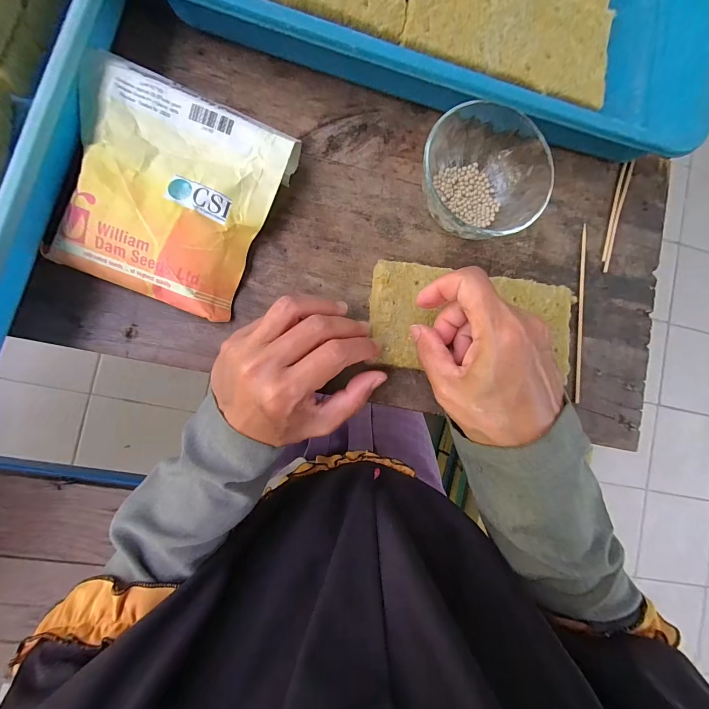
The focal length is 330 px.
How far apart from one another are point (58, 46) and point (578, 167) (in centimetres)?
36.4

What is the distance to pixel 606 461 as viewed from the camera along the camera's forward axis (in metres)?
1.175

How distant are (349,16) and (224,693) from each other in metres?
0.398

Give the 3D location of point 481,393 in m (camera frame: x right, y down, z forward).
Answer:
(0.070, 0.021, 0.178)

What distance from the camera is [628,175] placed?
0.280 m

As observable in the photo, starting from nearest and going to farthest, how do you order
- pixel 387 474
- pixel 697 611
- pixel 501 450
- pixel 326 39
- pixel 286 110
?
pixel 501 450, pixel 326 39, pixel 286 110, pixel 387 474, pixel 697 611

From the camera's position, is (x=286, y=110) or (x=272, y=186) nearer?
(x=272, y=186)

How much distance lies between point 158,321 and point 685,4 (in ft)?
1.601

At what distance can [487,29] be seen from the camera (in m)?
0.216

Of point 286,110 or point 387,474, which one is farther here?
point 387,474

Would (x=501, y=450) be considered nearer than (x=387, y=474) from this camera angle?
Yes

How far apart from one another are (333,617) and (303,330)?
6.96 inches

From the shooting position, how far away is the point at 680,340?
1118 millimetres

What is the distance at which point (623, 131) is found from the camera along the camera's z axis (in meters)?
0.228

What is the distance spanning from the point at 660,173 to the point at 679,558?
1.444 m

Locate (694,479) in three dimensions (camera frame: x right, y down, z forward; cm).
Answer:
(117.3, 43.2, 112.2)

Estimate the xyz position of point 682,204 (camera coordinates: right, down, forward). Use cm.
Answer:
(116.9, -53.2, 115.9)

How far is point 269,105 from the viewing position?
0.800ft

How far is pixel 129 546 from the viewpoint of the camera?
0.215 meters

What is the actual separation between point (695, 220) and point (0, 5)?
5.626 ft

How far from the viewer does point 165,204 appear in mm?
199

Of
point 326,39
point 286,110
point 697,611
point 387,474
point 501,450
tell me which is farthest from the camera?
point 697,611

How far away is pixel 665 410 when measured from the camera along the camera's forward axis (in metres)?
1.116
